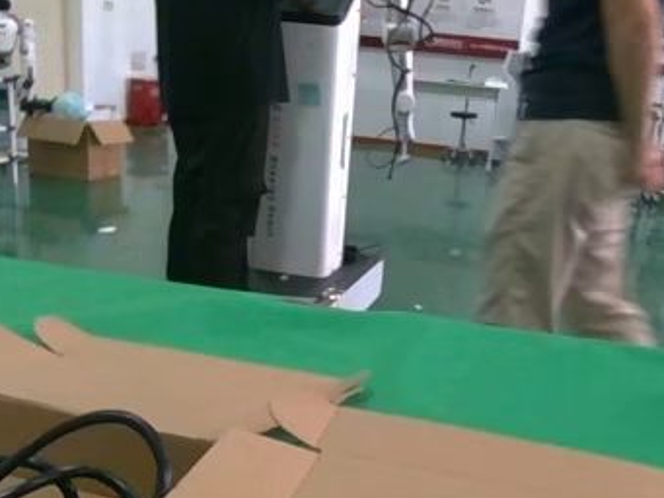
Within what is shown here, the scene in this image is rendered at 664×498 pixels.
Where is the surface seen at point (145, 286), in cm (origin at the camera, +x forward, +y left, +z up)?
(87.3, 20.4, -4.3)

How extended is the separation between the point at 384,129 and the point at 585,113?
467.8 cm

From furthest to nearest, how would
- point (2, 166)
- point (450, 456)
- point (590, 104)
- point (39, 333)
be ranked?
point (2, 166) → point (590, 104) → point (39, 333) → point (450, 456)

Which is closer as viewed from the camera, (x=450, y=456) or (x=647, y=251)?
(x=450, y=456)

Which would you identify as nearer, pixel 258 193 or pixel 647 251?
pixel 258 193

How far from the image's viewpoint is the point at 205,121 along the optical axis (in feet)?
7.49

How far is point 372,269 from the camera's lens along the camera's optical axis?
281.9cm

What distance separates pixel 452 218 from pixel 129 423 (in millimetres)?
4510

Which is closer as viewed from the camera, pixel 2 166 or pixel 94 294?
pixel 94 294

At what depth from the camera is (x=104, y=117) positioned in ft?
18.22

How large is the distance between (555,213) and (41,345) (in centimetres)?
112.8

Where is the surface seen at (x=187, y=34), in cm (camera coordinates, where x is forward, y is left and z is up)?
(221.0, 39.1, 59.2)

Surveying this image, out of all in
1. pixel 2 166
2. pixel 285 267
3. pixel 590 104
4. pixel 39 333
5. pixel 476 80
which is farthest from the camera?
pixel 476 80

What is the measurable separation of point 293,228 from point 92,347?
1942mm

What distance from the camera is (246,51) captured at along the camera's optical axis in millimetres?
2239

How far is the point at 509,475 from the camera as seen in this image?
411 mm

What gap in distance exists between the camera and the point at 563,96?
1528mm

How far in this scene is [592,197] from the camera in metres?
1.53

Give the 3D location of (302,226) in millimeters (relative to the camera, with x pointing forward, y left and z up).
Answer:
(2622, 93, 73)

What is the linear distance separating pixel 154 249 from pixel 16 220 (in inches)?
34.66

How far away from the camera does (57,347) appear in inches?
26.93

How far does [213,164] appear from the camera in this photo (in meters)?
2.33

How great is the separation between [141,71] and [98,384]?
721.2cm
